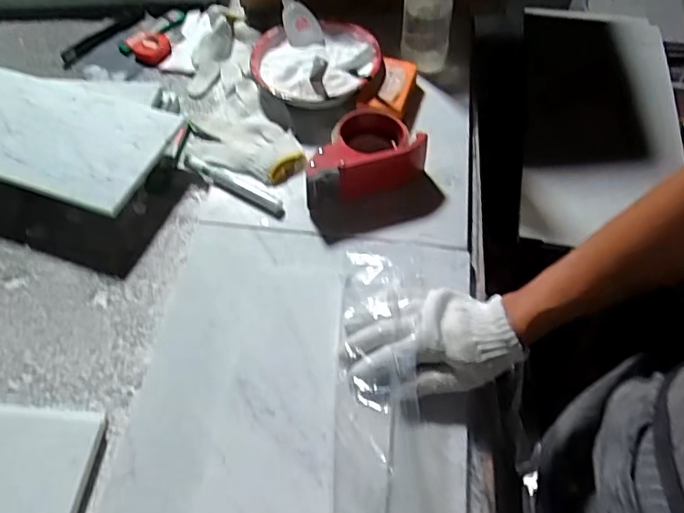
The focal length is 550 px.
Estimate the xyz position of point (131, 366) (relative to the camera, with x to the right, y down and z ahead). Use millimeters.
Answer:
(-211, 108, 564)

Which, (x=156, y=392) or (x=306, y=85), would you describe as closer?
(x=156, y=392)

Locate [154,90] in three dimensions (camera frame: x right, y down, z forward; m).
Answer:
(-0.247, -0.218, 0.706)

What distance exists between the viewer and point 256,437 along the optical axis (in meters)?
0.506

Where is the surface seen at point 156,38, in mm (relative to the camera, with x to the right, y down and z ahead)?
(-284, -333, 816)

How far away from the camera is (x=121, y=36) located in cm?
84.0

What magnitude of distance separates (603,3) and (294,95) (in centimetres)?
123.8

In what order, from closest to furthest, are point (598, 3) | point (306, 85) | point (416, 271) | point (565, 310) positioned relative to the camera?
point (565, 310) < point (416, 271) < point (306, 85) < point (598, 3)

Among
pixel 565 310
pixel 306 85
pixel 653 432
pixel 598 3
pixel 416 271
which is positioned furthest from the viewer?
pixel 598 3

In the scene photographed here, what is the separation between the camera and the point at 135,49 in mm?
821

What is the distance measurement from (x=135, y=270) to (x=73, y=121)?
0.204 meters

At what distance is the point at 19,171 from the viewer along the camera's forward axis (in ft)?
2.054

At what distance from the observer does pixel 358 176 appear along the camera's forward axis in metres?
0.617

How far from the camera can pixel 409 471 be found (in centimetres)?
48.6

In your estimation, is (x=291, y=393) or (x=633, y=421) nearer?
(x=633, y=421)

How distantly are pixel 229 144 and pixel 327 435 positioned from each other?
37.6 cm

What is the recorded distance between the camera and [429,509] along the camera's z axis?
0.477m

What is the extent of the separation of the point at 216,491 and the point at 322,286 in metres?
0.209

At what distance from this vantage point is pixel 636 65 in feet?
3.368

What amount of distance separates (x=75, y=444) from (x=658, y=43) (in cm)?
112.1

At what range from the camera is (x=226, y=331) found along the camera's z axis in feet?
1.861

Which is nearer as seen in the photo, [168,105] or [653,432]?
[653,432]

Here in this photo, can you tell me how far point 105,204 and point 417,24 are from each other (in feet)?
1.587
